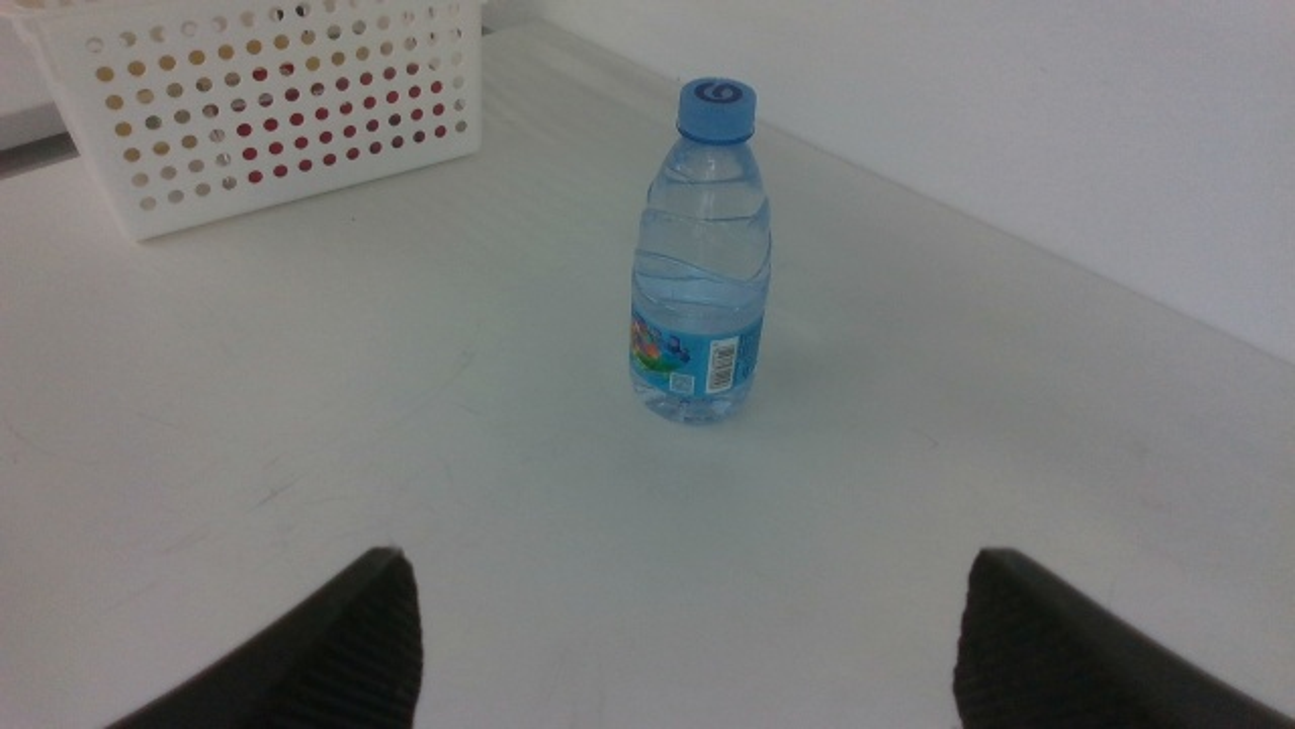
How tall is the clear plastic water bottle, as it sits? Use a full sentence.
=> As it sits, the clear plastic water bottle is 16.6 centimetres tall.
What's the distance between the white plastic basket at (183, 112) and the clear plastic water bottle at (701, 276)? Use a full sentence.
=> Measured point to point, the white plastic basket at (183, 112) and the clear plastic water bottle at (701, 276) are 32.7 centimetres apart.
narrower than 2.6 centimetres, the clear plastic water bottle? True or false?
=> False.
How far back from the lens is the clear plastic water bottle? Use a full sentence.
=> The clear plastic water bottle sits 39.3 centimetres from the camera.
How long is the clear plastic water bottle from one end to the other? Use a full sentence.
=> The longest side of the clear plastic water bottle is approximately 16.2 centimetres.
